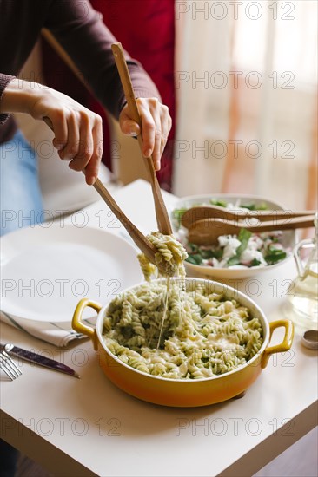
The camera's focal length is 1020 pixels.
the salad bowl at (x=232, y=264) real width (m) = 0.22
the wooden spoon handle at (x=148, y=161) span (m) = 0.32
